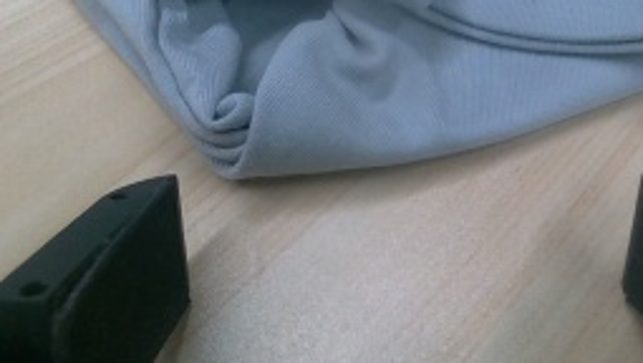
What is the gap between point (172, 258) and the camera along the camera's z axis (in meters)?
0.084

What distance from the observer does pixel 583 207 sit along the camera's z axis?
0.108 meters

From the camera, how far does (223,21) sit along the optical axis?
0.108 m

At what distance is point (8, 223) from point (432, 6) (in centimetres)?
10.0

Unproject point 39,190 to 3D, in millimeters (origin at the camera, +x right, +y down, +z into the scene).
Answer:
(-58, 2, 116)

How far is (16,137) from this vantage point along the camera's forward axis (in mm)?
124

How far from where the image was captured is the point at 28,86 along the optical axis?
133mm

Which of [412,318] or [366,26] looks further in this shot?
[366,26]

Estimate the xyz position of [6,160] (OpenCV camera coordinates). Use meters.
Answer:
(-0.068, -0.005, 0.121)

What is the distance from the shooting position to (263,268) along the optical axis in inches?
4.09

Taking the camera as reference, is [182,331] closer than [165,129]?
Yes

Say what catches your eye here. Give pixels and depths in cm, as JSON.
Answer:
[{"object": "shirt", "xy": [349, 81], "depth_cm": 11.2}]

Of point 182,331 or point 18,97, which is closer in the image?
point 182,331

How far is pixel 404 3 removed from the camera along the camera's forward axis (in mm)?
119

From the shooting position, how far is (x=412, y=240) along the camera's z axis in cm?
10.6

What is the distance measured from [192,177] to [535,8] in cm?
8.6

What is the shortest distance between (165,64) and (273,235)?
0.126 ft
